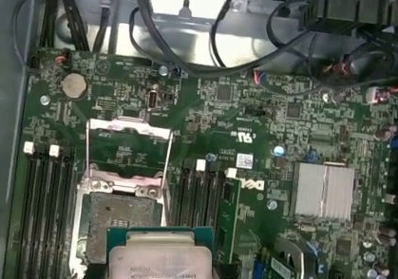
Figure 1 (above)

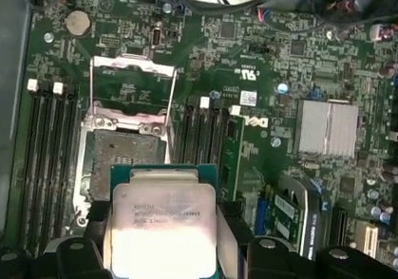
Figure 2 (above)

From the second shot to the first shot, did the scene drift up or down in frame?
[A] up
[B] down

B

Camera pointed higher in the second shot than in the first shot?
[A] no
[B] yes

A

